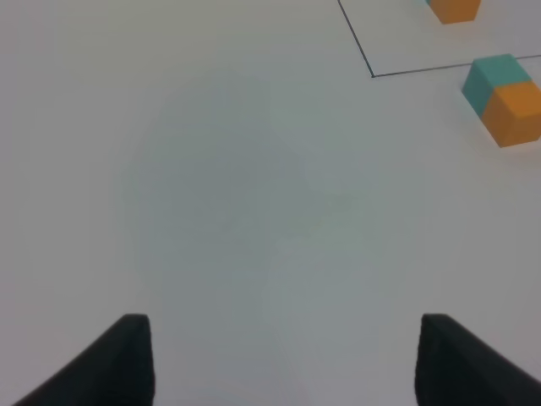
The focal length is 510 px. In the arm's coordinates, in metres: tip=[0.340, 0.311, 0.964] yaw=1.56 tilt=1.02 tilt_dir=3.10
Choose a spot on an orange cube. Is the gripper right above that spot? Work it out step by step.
Orange cube: at (515, 113)
Spot straight below the gripper: below the picture
Offset right in the picture: about 0.221 m
Offset up in the picture: about 0.279 m
Picture right, in the arm's axes = (cos(yaw), sin(yaw)) = (cos(1.56), sin(1.56)) = (0.011, 1.000)
Picture up, in the arm's axes = (-sin(yaw), cos(yaw)) = (-1.000, 0.011)
Move = offset right * picture right + offset up * picture up = 0.221 * (0.011, 1.000) + 0.279 * (-1.000, 0.011) = (-0.277, 0.224) m
Goal = tip + move = (0.340, 0.311) + (-0.277, 0.224) = (0.063, 0.535) m
Distance to move = sqrt((-0.277)^2 + 0.224^2) = 0.356 m
Lined up (within 0.02 m)? 0.356 >= 0.02, so no
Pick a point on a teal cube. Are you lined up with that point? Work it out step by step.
Teal cube: at (488, 78)
Spot straight below the gripper: below the picture
Offset right in the picture: about 0.209 m
Offset up in the picture: about 0.327 m
Picture right, in the arm's axes = (cos(yaw), sin(yaw)) = (cos(1.56), sin(1.56)) = (0.011, 1.000)
Picture up, in the arm's axes = (-sin(yaw), cos(yaw)) = (-1.000, 0.011)
Move = offset right * picture right + offset up * picture up = 0.209 * (0.011, 1.000) + 0.327 * (-1.000, 0.011) = (-0.325, 0.213) m
Goal = tip + move = (0.340, 0.311) + (-0.325, 0.213) = (0.015, 0.524) m
Distance to move = sqrt((-0.325)^2 + 0.213^2) = 0.389 m
Lined up (within 0.02 m)? 0.389 >= 0.02, so no
